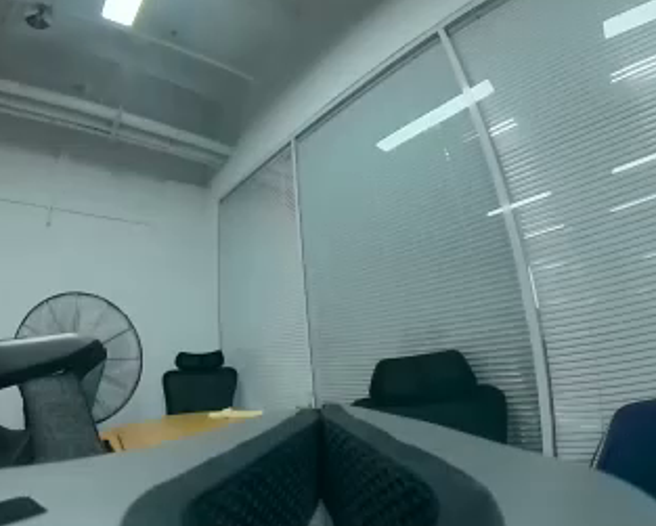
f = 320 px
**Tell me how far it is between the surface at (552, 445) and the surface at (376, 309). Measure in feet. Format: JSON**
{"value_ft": 2.8}

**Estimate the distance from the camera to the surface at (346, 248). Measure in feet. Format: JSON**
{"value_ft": 5.1}

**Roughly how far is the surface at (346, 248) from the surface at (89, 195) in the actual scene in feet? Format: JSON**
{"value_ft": 7.4}

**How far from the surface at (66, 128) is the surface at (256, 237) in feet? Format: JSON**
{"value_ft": 6.9}

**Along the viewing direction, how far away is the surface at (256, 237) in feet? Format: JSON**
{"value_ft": 7.2}

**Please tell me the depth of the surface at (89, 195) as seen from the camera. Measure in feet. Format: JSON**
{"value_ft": 7.4}

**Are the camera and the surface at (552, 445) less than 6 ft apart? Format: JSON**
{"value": true}

